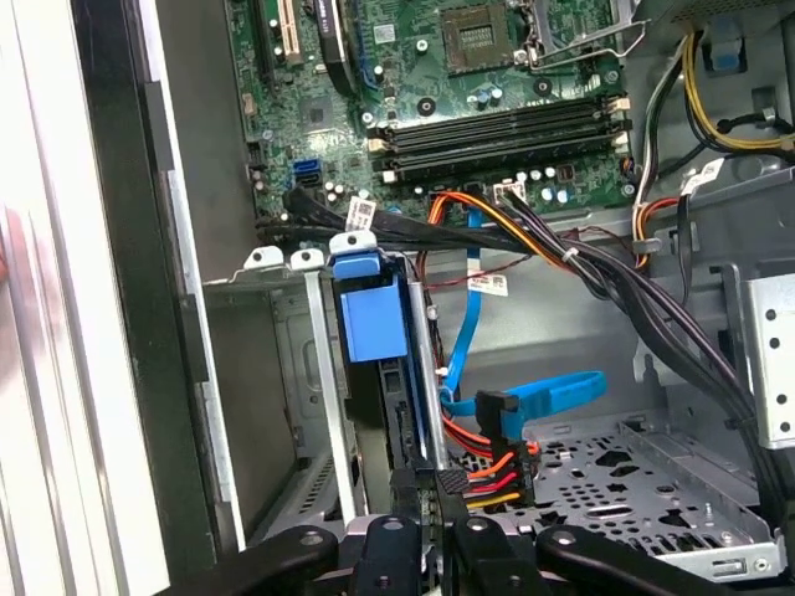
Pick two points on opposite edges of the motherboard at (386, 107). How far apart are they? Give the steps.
Actual size ≈ 24.2 cm
Endpoints: (241, 111), (627, 101)
Size in the image = √((627 − 241)² + (111 − 101)²) = 386 px
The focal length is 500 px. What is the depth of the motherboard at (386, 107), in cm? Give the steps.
Distance = focal length × actual size / size in the image = 500 × 24.2 / 386 = 31.3 cm
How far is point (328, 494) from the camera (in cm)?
25.3
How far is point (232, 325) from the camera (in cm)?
25.8
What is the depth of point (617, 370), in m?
0.333
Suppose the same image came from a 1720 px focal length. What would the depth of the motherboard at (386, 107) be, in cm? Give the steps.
Distance = focal length × actual size / size in the image = 1720 × 24.2 / 386 = 107.8 cm
